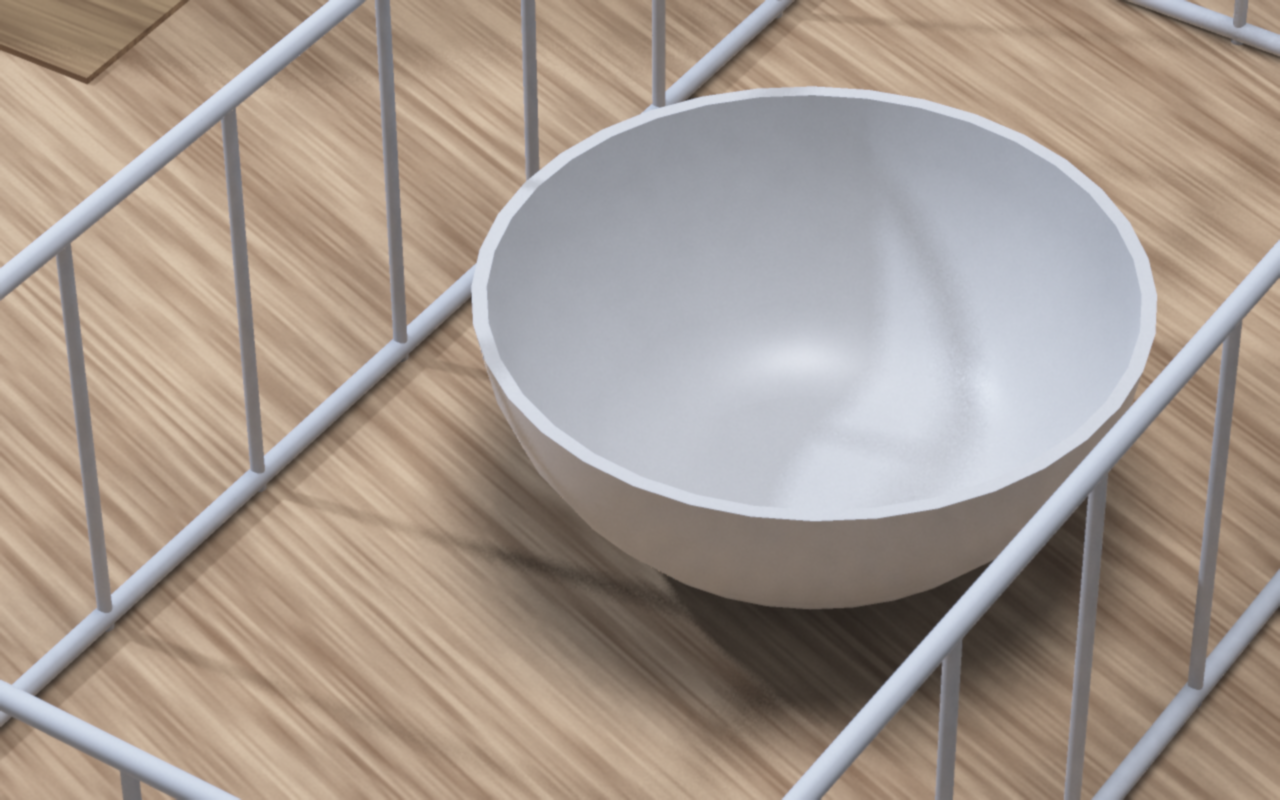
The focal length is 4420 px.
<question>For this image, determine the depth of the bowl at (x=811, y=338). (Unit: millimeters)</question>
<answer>The camera is 935 millimetres from the bowl at (x=811, y=338).</answer>
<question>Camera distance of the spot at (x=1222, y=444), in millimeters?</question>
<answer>The spot at (x=1222, y=444) sits about 818 millimetres away.</answer>
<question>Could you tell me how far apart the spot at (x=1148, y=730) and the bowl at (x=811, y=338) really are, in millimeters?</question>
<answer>My estimate is 129 millimetres.</answer>
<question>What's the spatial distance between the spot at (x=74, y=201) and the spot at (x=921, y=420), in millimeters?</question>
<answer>Close to 202 millimetres.</answer>
